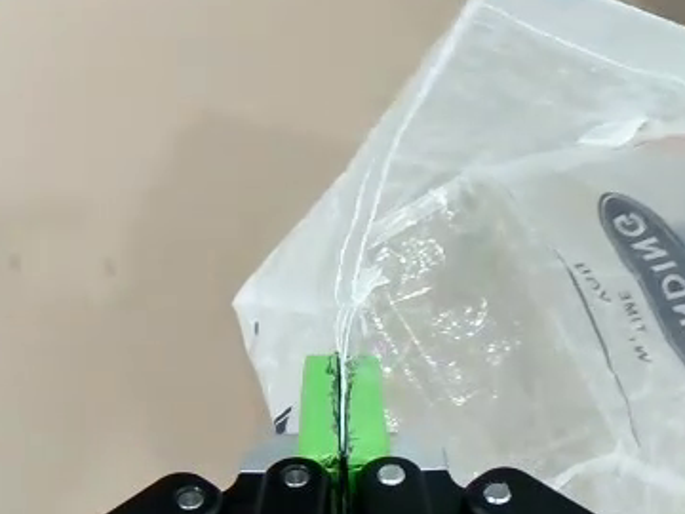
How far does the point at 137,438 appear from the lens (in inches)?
15.69

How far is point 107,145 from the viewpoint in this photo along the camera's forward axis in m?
0.40

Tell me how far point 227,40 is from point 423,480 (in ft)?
1.22

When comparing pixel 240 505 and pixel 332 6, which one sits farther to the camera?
pixel 332 6

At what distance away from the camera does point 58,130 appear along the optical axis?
39.7 cm

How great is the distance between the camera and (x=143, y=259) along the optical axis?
406mm

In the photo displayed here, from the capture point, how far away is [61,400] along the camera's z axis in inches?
15.33

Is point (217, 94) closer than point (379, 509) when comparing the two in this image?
No

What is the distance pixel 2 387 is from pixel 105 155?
15.6 cm

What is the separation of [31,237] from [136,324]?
8.4 cm

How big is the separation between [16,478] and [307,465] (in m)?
0.35

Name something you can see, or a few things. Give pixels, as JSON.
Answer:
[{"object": "bag", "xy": [607, 305]}]

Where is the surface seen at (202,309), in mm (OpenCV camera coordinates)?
(-85, 32, 412)

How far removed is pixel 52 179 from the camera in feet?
1.29

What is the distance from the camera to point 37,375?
1.270 feet

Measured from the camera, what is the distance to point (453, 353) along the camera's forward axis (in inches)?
16.05

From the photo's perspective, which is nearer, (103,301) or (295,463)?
(295,463)

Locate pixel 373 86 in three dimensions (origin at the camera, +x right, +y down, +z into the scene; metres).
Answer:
(0.020, -0.113, 0.444)
